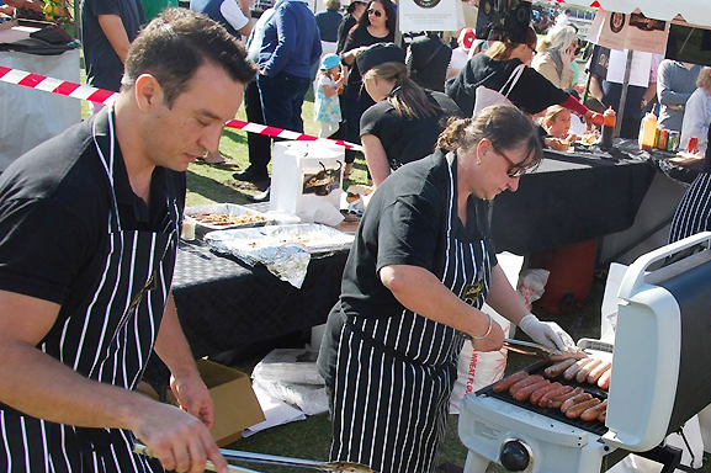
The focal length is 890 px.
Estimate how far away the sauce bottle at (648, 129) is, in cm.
847.7
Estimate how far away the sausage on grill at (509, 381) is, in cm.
314.8
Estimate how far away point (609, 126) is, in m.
8.227
